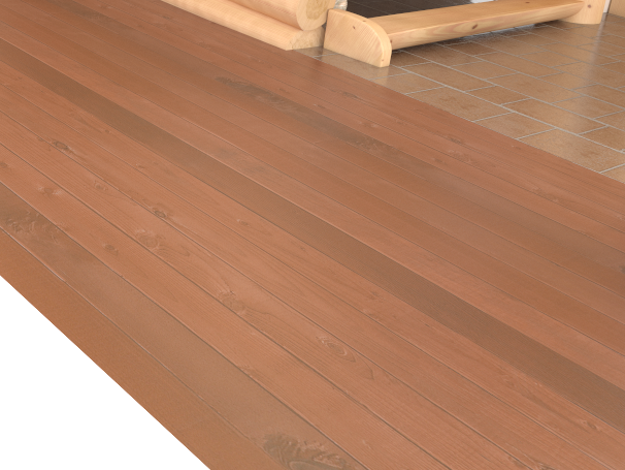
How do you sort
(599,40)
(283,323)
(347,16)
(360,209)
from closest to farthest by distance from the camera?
(283,323), (360,209), (347,16), (599,40)

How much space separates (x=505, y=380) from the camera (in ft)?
9.61

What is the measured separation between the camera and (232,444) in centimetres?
246

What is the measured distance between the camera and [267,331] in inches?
118

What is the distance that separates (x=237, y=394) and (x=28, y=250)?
1.07 meters

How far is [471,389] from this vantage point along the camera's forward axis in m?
2.86

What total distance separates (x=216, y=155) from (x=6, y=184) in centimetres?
101

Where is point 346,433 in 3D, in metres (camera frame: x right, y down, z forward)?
(0.09, 0.55, 2.58)

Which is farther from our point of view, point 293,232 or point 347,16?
point 347,16

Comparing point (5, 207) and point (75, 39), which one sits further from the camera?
point (75, 39)

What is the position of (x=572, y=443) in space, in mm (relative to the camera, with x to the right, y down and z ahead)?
(747, 598, 2687)

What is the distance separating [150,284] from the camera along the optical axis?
3.15 metres

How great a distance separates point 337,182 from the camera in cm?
420

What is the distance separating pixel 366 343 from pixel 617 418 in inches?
31.2

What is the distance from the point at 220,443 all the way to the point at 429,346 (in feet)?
2.90

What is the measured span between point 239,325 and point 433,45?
4.33 meters

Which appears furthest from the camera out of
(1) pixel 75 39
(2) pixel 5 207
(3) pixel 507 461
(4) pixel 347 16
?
(4) pixel 347 16

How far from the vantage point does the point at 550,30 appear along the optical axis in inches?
309

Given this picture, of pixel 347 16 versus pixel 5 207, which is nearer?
pixel 5 207

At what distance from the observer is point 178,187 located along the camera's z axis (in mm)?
3908

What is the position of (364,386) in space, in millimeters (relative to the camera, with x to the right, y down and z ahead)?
(156, 458, 2788)

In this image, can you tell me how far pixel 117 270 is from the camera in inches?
126

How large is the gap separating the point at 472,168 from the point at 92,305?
2.29m
